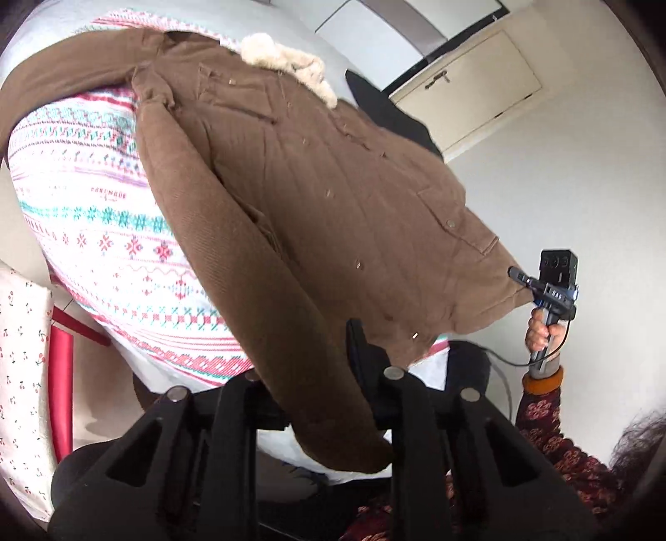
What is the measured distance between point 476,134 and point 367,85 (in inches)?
89.72

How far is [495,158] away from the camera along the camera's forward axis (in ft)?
6.211

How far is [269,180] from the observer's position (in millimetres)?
278

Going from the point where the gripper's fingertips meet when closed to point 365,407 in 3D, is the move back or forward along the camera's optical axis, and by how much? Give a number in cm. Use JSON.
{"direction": "back", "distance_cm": 5.6}

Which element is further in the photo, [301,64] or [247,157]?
[301,64]

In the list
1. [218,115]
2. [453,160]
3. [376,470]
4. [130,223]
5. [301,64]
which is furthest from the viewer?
[453,160]

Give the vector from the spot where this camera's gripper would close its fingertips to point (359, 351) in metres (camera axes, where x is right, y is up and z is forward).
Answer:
(0.015, -0.001, -0.031)

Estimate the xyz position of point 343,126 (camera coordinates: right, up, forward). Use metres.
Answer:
(0.041, 0.278, 0.473)

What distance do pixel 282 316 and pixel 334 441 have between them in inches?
1.85

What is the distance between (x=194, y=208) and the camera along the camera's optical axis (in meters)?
0.102

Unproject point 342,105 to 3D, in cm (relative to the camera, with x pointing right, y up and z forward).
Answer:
(4.7, 39.0, 55.0)

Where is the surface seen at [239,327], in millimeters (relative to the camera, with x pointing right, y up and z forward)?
(-30, -23, 85)

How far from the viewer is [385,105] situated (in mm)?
818

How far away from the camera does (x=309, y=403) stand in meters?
0.073

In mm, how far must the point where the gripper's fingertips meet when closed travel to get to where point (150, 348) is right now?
151

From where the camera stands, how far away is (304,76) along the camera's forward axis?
446 mm

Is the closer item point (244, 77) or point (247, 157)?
point (247, 157)

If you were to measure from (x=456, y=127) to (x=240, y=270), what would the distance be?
3.124 metres

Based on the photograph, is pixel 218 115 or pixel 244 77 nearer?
pixel 218 115

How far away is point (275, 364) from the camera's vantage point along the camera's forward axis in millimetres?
79

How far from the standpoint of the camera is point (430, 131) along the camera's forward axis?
8.129 feet

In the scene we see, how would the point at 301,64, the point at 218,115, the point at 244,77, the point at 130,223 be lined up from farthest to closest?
the point at 301,64 > the point at 244,77 > the point at 218,115 > the point at 130,223

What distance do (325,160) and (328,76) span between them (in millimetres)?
615

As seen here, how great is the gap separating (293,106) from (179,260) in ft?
1.126

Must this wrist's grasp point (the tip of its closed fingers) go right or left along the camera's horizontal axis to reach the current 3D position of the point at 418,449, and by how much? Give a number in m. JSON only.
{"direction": "right", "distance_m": 0.024}

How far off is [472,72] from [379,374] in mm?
3148

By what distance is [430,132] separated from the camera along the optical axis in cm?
247.8
